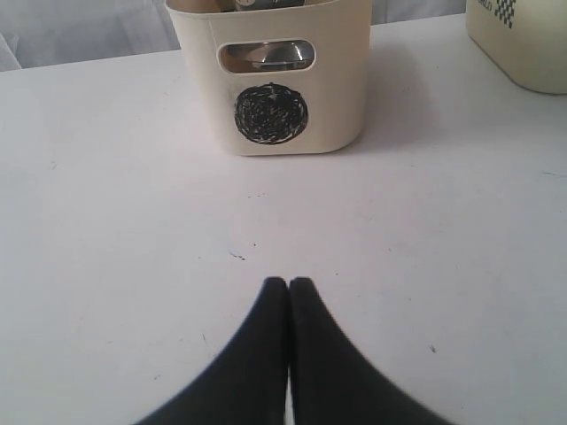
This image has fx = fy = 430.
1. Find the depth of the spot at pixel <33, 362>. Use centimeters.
27.8 centimeters, roughly.
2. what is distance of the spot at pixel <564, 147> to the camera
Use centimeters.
Roughly 39.4 centimeters.
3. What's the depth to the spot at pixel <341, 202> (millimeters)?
Depth: 368 millimeters.
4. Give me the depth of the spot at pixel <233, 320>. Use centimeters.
Its depth is about 28.6 centimeters.
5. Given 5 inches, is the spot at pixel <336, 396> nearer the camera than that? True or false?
True
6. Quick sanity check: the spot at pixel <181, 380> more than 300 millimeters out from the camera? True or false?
False
